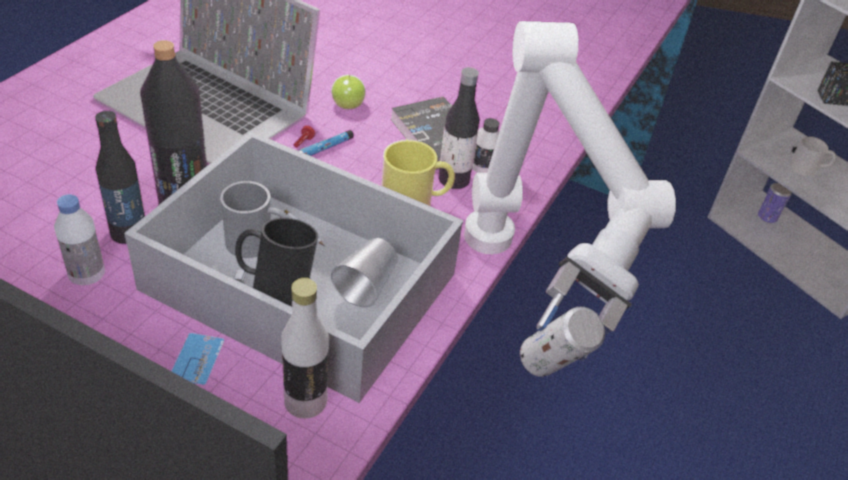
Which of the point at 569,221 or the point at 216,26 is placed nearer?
the point at 216,26

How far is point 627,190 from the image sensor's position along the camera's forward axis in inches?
43.91

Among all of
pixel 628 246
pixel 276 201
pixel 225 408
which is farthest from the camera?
pixel 276 201

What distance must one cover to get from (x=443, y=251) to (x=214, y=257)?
37.8 cm

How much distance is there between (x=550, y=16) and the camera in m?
2.06

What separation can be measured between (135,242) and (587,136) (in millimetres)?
655

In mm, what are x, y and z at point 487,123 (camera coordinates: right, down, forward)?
(115, -211, 1528)

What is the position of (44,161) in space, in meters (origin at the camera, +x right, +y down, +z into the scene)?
(-0.673, -0.139, 1.498)

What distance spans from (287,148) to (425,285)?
0.34 m

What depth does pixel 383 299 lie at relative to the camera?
4.357 ft

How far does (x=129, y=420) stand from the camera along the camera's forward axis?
34.85 inches

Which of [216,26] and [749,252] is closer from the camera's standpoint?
[216,26]

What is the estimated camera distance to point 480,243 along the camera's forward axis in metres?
1.41

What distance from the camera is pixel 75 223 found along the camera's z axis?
4.015 feet

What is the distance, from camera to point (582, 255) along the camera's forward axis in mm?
1057

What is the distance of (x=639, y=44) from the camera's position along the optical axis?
2.00m

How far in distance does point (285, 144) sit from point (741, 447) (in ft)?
4.47
